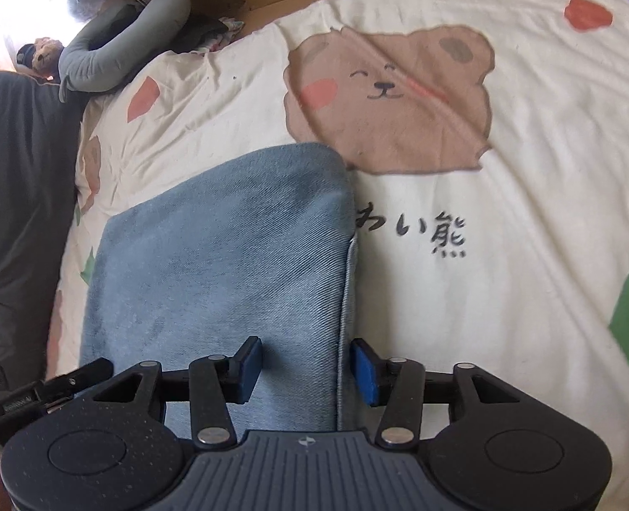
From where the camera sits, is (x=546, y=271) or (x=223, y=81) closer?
(x=546, y=271)

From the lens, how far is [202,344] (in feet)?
0.464

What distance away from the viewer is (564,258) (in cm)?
12.1

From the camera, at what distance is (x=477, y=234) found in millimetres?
151

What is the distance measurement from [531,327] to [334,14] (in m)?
0.353

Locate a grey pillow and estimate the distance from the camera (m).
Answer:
[123, 50], 0.366 m

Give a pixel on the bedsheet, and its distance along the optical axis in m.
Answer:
(501, 281), 0.137 m

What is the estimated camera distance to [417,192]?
176 mm

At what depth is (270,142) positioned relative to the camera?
0.253m

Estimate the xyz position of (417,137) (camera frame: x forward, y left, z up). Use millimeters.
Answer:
(186, -66, 77)

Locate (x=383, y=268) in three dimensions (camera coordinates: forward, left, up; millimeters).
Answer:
(172, -38, -7)

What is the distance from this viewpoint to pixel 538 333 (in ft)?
0.390

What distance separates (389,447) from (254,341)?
0.076m

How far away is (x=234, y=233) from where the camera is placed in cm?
14.6

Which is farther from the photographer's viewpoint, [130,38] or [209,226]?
[130,38]

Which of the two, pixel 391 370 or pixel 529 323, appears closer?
pixel 391 370

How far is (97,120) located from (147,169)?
26.9 centimetres

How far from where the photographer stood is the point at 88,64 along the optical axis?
0.363 meters

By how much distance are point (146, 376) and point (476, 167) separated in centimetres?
18.6
